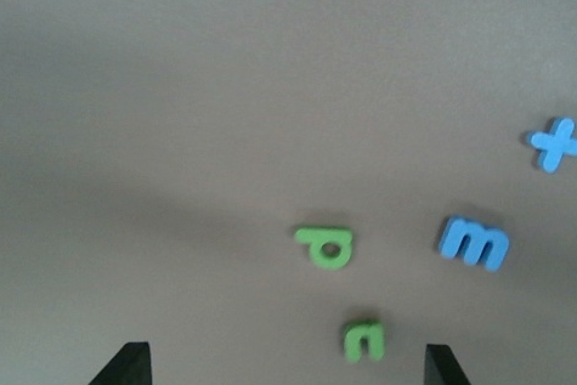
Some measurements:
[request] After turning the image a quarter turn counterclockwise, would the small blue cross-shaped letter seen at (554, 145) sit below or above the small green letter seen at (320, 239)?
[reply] above
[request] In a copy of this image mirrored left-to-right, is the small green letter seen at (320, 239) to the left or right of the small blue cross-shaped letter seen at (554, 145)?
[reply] right
